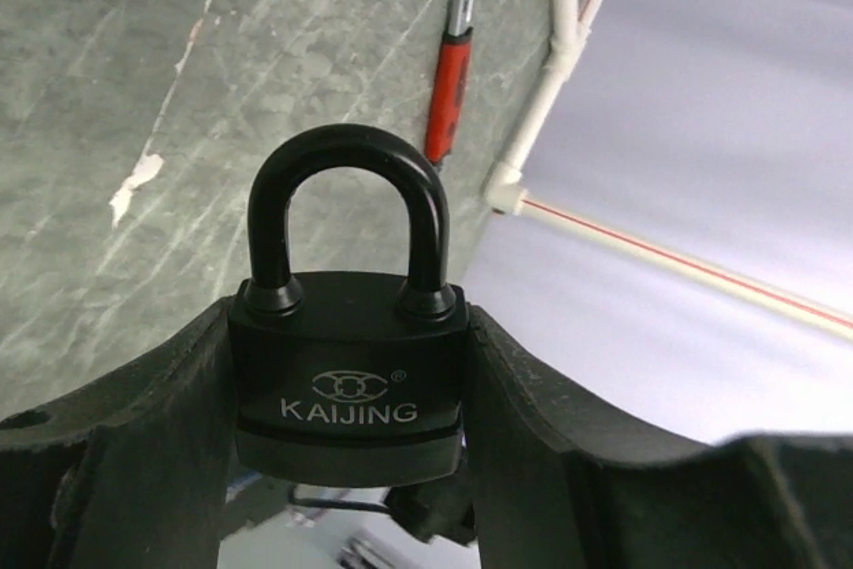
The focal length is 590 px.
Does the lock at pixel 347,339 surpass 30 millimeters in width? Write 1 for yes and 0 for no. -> 1
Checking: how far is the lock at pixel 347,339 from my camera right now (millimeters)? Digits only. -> 123
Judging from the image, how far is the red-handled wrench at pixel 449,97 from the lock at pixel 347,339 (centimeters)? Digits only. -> 35.2
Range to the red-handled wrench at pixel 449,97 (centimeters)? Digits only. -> 44.4
